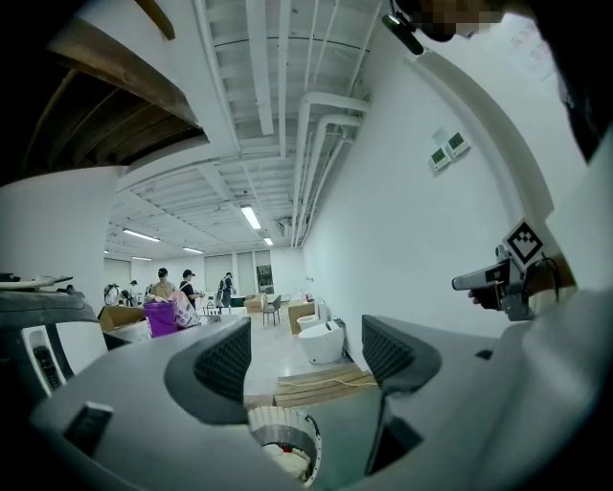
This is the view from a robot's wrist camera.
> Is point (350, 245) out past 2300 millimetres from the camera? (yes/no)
No.
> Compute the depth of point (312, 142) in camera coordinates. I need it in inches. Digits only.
47.5
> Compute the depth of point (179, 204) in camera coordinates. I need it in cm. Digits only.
227.0
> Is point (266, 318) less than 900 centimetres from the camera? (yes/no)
Yes.
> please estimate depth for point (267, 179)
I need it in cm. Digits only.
216.7
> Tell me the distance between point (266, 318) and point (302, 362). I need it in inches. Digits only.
109.0
